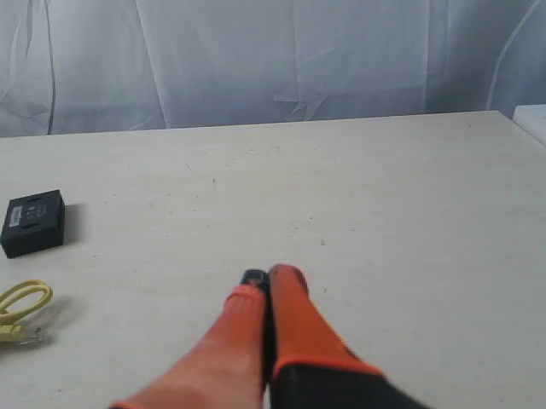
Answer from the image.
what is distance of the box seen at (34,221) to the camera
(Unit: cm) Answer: Approx. 44.4 centimeters
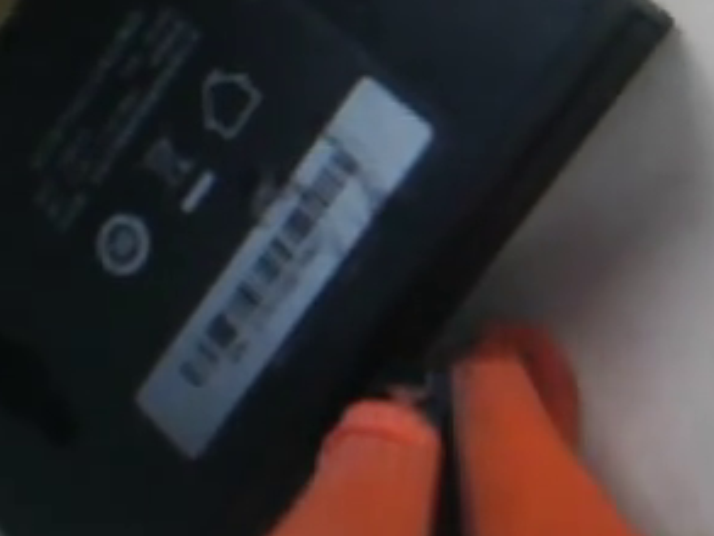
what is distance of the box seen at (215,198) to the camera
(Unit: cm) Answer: Approx. 11.7 centimeters
